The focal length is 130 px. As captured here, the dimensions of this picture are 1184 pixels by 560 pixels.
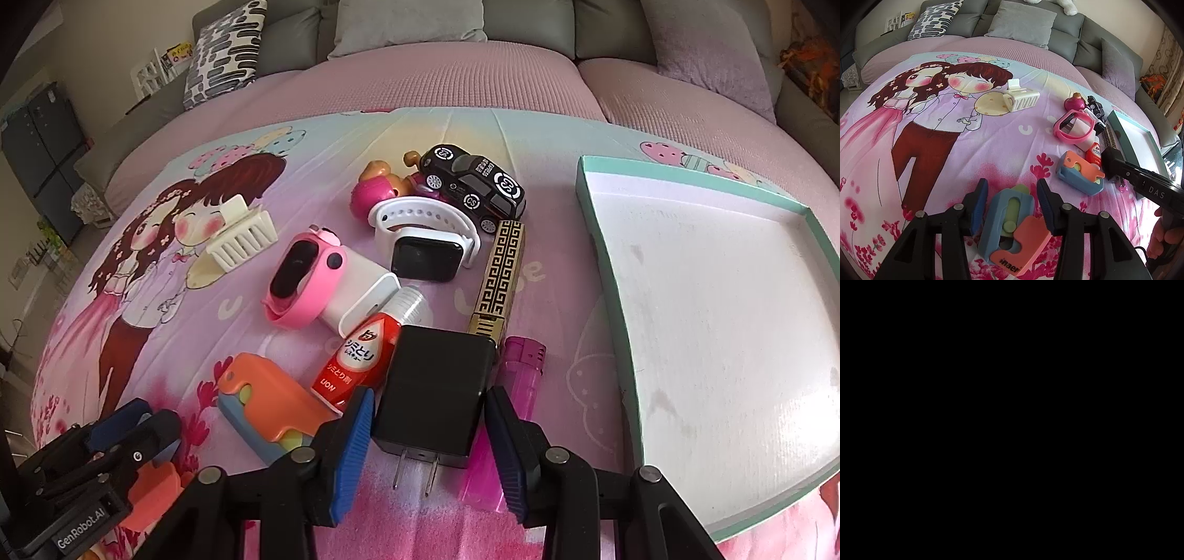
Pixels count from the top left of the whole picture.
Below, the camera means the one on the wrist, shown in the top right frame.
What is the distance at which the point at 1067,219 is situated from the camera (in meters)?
0.063

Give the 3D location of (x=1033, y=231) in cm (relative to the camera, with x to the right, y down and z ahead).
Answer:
(1.6, 6.3, 8.5)

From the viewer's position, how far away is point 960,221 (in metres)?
0.065

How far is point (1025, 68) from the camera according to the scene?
1.055ft

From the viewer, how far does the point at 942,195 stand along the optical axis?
0.352 feet

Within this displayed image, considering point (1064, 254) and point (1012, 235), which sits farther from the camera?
point (1012, 235)

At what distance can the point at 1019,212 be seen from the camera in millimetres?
102

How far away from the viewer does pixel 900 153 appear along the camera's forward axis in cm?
11.6

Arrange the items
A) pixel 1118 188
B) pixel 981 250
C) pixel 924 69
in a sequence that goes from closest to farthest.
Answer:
1. pixel 981 250
2. pixel 1118 188
3. pixel 924 69

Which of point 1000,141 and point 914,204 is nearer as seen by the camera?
point 914,204

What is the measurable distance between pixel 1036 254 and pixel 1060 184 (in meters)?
0.091

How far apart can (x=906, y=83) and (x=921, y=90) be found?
0.057 meters

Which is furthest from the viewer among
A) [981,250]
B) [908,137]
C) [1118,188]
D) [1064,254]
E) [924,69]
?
[924,69]

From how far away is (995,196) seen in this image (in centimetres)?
11.1

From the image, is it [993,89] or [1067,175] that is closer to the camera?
[1067,175]

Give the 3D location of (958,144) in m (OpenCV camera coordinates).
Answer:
(-0.061, -0.004, 0.145)

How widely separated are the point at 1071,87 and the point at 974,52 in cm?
35.5

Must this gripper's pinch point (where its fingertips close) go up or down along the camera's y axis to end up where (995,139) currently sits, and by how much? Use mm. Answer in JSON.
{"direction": "up", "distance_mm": 45}

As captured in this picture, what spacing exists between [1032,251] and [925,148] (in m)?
0.148

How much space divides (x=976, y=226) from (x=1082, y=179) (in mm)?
125

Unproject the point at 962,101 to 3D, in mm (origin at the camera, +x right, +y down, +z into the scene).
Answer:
(-79, -75, 191)

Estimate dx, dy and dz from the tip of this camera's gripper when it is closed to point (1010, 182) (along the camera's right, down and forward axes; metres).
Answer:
(-0.001, 0.000, 0.003)

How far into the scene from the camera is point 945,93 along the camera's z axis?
0.634ft

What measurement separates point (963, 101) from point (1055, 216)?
7.77 inches

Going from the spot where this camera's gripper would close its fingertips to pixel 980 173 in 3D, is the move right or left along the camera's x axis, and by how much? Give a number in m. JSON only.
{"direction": "left", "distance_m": 0.032}

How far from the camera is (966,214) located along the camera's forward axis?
0.070m

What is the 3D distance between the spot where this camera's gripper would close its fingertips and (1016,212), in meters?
0.034
